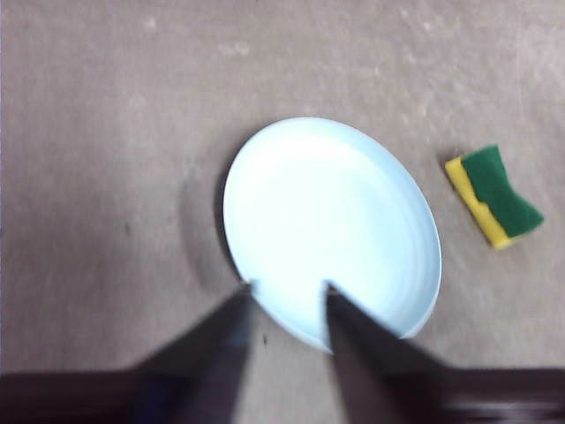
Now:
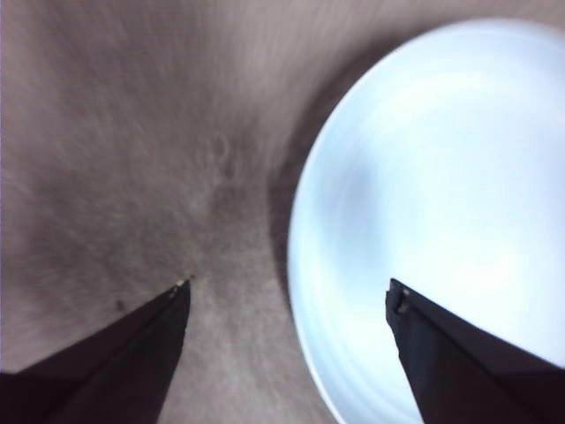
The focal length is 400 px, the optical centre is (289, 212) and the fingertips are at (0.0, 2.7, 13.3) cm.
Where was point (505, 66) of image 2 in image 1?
[324, 141]
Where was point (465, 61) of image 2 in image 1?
[303, 137]
